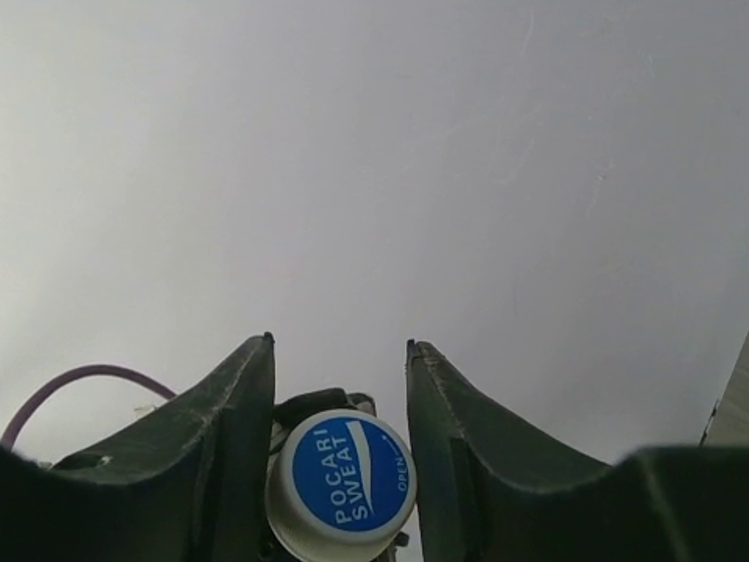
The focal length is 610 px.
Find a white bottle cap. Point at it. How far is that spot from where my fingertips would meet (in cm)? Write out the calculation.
Where the fingertips would meet: at (340, 353), depth ≈ 14.9 cm
White bottle cap: at (341, 484), depth ≈ 12.0 cm
Ahead = object depth − fingertip depth = 12.0 − 14.9 = -2.9 cm
Right of the fingertips ≈ 0.1 cm
Down from the fingertips ≈ 2.2 cm
Total distance = √(ahead² + right² + down²) = √((-2.9)² + 0.1² + 2.2²) = 3.6 cm
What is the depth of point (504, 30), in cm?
65.7
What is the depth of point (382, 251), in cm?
71.1
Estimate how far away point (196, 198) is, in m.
0.719
